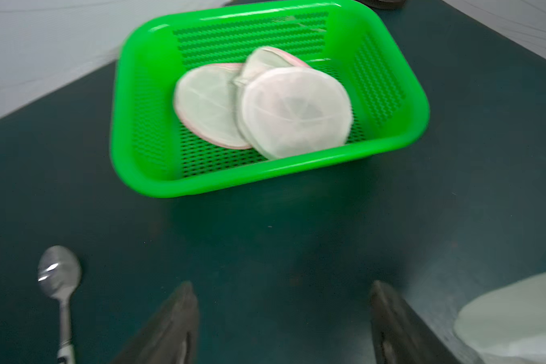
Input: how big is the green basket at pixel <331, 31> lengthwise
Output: Maybe 37.4 cm.
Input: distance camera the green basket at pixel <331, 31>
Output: Looks like 45.9 cm.
